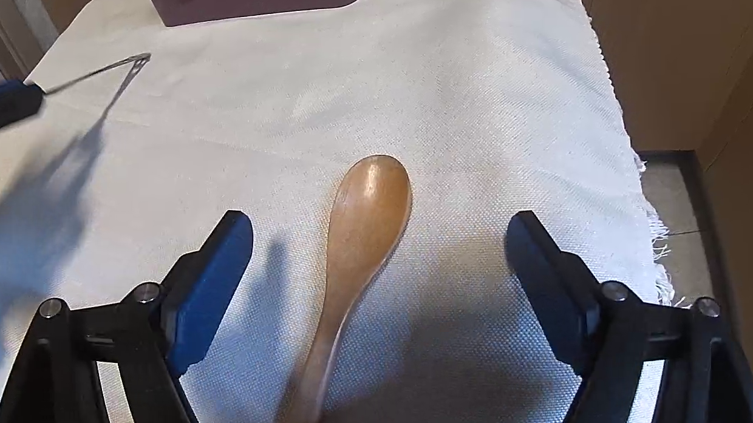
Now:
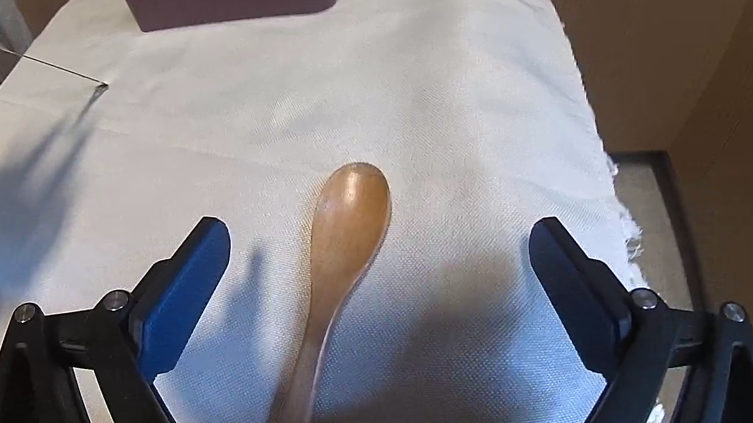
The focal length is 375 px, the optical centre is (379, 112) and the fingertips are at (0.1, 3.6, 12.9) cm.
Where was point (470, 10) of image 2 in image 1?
[496, 1]
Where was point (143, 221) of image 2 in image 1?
[162, 215]
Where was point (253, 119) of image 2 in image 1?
[275, 112]
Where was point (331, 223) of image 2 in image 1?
[350, 216]
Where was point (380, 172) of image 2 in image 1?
[401, 164]
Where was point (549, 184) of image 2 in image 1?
[575, 180]
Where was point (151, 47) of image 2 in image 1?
[174, 40]
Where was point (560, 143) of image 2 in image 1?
[586, 138]
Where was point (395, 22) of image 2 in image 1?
[420, 14]
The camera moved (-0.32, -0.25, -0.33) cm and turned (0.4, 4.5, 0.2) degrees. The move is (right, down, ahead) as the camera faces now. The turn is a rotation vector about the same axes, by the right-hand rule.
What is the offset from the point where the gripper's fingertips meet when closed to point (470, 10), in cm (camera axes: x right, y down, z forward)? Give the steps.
Match in image 1: (496, 1)
Lens distortion: small
With the camera's turn undone = (496, 1) rotated by (-0.4, -4.5, -0.2) degrees = (464, 6)
Disparity in x = 464 - 470 = -6 px, too small to triangulate
Depth by eye ~ 23.3 cm
Right of the camera ~ 6.0 cm
Down from the camera ~ -6.7 cm
Offset = (right, down, depth) - fingertips = (6.0, -6.7, 23.3) - (0.1, 3.6, 12.9) = (5.9, -10.3, 10.4) cm
Between the fingers? no
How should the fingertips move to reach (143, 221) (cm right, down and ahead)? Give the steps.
Match in image 1: (162, 215)
Lens distortion: too large to triangulate
Depth by eye ~ 14.7 cm
Right of the camera ~ -11.2 cm
Down from the camera ~ 5.2 cm
Offset = (right, down, depth) - fingertips = (-11.2, 5.2, 14.7) - (0.1, 3.6, 12.9) = (-11.3, 1.6, 1.8) cm
Between the fingers? no
